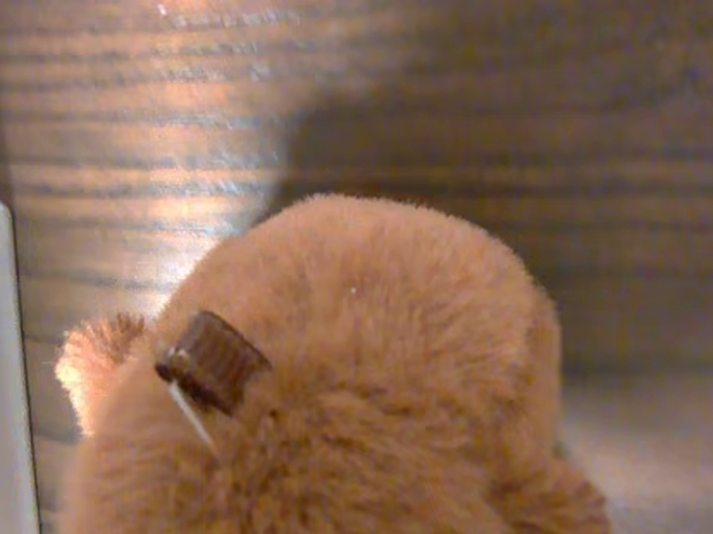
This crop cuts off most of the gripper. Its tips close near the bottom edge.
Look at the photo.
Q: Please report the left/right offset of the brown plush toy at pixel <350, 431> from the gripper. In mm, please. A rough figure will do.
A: right 5 mm
